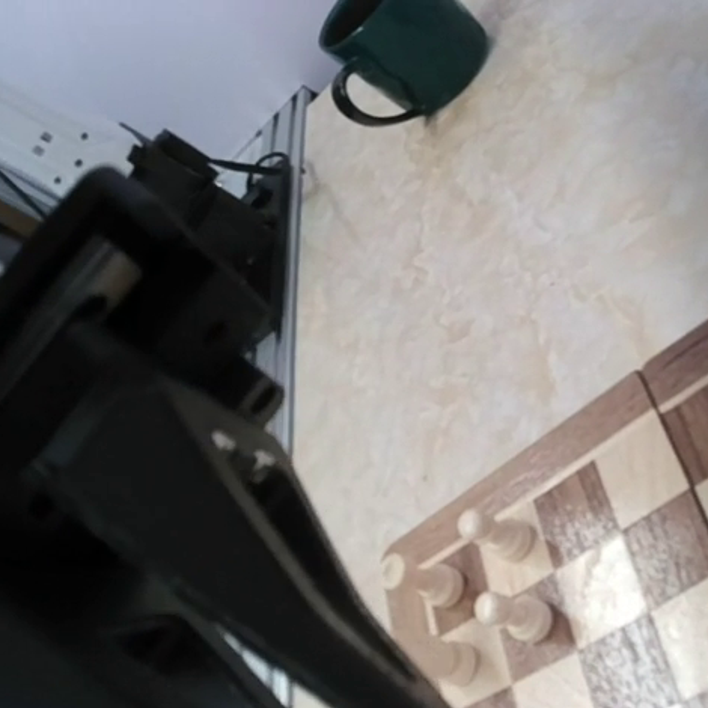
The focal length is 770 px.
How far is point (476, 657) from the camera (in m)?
0.273
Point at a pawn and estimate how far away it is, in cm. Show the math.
Pixel: (523, 616)
Edge pixels: (506, 629), (522, 595)
Span in the image = √((522 - 506)² + (629 - 595)²) = 38 px
True span ≈ 1.3 cm
Depth = focal length · true span / span in the image = 770 · 1.3 / 38 = 26.3 cm
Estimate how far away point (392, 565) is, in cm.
28.1
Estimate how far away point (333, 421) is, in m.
0.452
